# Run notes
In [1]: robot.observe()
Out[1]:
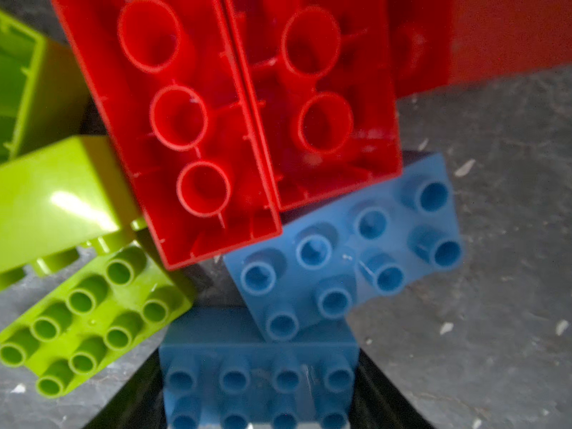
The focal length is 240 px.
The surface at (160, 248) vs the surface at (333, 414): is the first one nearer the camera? Yes.
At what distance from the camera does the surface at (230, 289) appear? Around 8.9 cm.
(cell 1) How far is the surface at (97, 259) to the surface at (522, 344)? Around 17.2 cm.
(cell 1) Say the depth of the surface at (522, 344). Around 11.5 cm.
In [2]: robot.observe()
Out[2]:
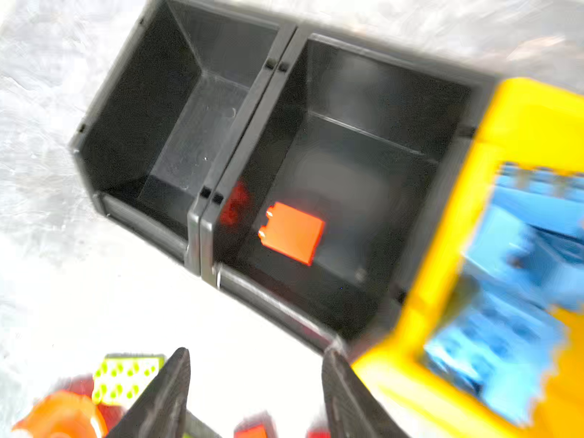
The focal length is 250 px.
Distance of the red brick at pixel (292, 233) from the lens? Around 18.0 cm.
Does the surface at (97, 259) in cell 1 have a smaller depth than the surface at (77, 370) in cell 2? Yes.
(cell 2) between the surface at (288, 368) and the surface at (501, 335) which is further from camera The surface at (288, 368).
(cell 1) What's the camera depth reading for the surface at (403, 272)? Around 7.0 cm.
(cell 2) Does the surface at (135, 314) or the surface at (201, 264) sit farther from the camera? The surface at (135, 314).
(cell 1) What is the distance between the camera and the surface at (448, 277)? Around 10.1 cm.
